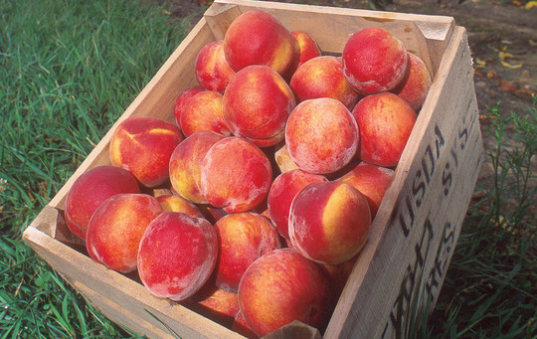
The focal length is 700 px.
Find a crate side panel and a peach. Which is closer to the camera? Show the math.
Crate side panel: at (151, 99), depth ≈ 75.2 cm
Peach: at (283, 291), depth ≈ 55.8 cm
Comparison: 55.8 < 75.2
Answer: peach
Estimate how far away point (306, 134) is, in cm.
61.5
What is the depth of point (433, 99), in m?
0.62
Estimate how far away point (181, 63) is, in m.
0.78
